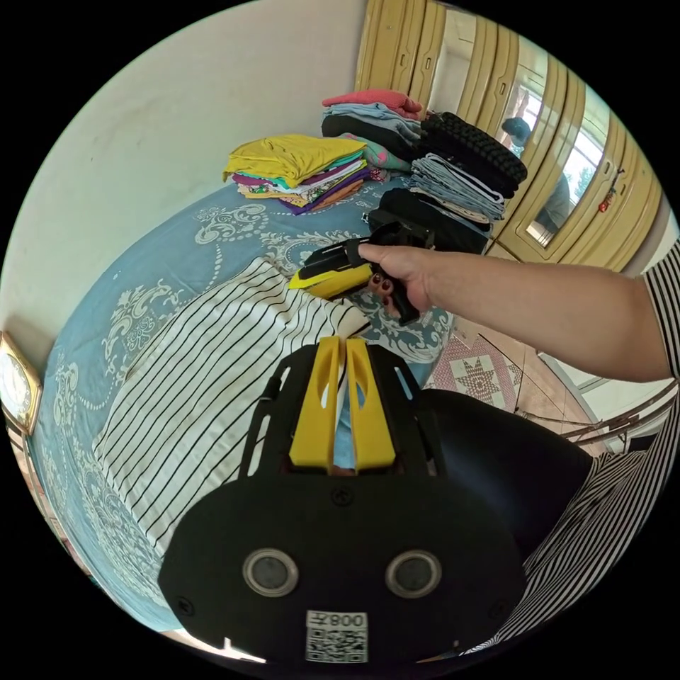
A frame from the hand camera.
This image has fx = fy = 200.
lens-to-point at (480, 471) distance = 25.1 cm.
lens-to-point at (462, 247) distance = 63.7 cm.
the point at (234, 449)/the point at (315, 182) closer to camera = The point at (234, 449).
